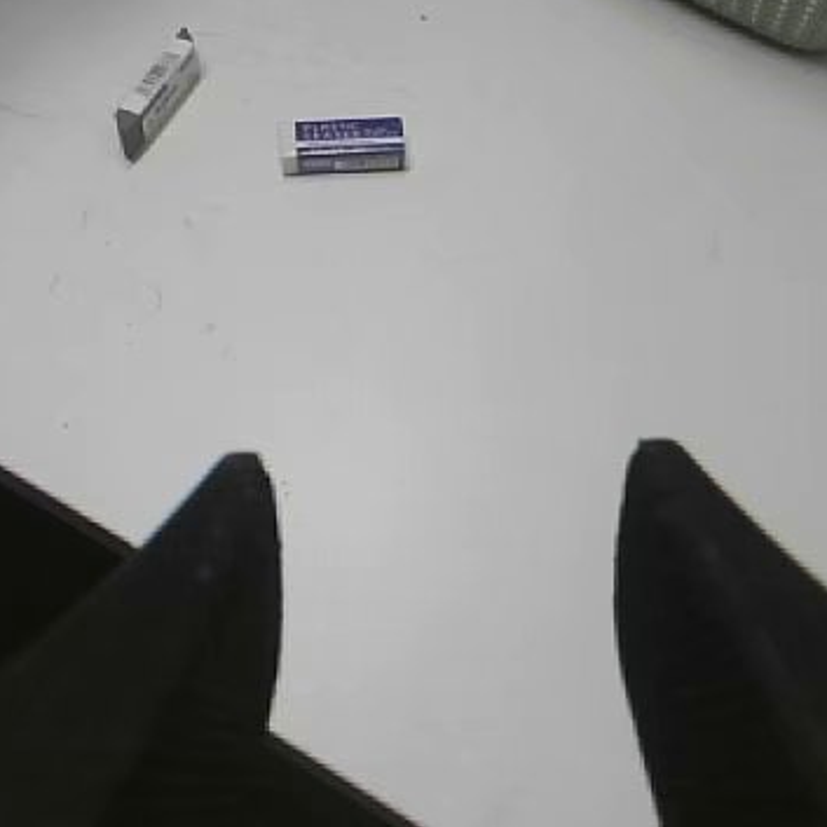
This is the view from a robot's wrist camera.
Operator: i need the depth for the eraser at (347, 144)
No need to be exact.
Robot: 44 centimetres.
Operator: If the gripper were to line up with the eraser at (347, 144), would it shift left or right?
Robot: Left.
